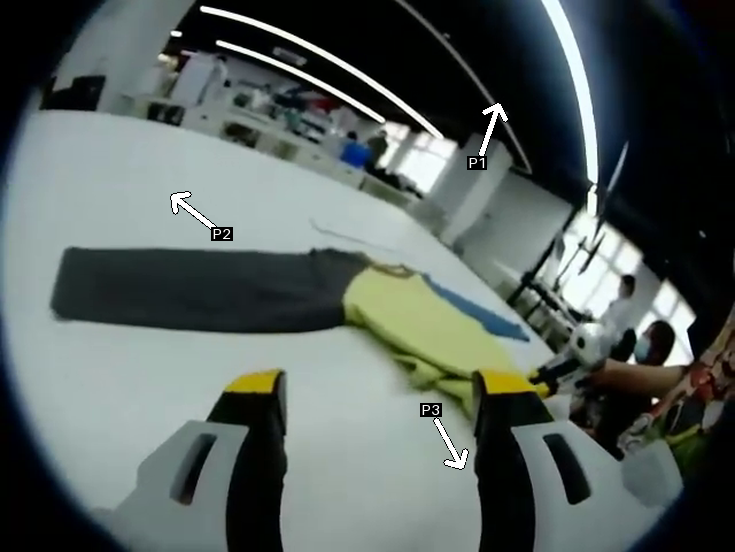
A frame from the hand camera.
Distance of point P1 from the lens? 2.61 m or so.
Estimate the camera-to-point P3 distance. Approximately 0.16 m.
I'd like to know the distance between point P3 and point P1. It's about 3.92 m.
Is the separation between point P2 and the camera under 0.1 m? No
